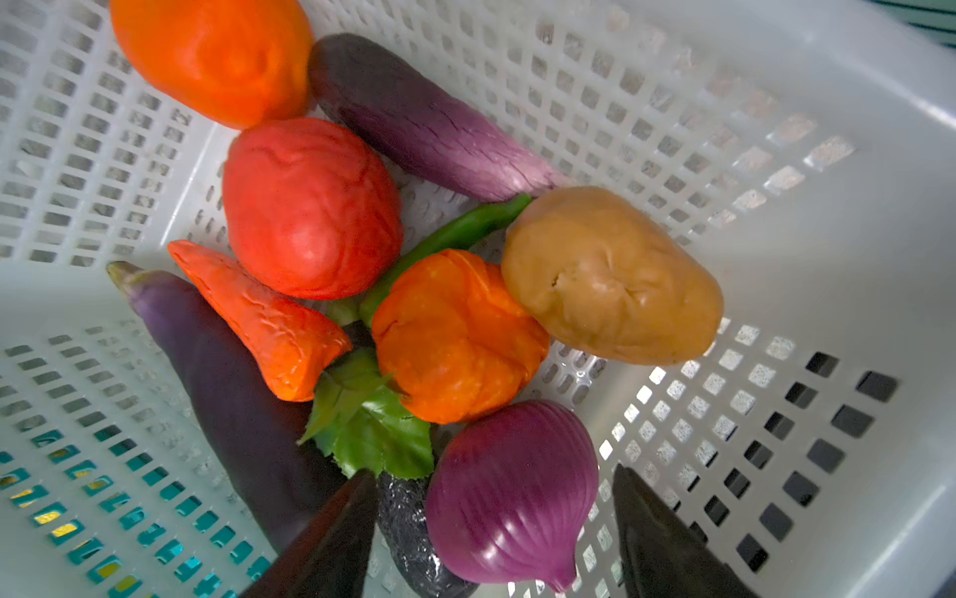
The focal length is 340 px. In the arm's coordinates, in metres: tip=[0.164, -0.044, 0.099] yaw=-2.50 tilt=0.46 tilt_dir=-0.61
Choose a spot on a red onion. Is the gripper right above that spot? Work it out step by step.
Red onion: pixel (513, 519)
Where the gripper would land: (500, 435)
Offset right in the picture ≈ 0.005 m
Offset up in the picture ≈ -0.021 m
Picture right, in the arm's axes = (cos(yaw), sin(yaw)) = (cos(-2.50), sin(-2.50)) = (-0.801, -0.598)
Picture up, in the arm's axes = (-sin(yaw), cos(yaw)) = (0.598, -0.801)
Move = offset right · picture right + offset up · picture up = 0.005 · (-0.801, -0.598) + (-0.021) · (0.598, -0.801) = (-0.017, 0.014) m
Target = tip + move = (0.164, -0.044) + (-0.017, 0.014) = (0.147, -0.030) m
Distance to move = √((-0.017)² + 0.014²) = 0.022 m
Lined up (within 0.02 m)? 0.022 ≥ 0.02, so no
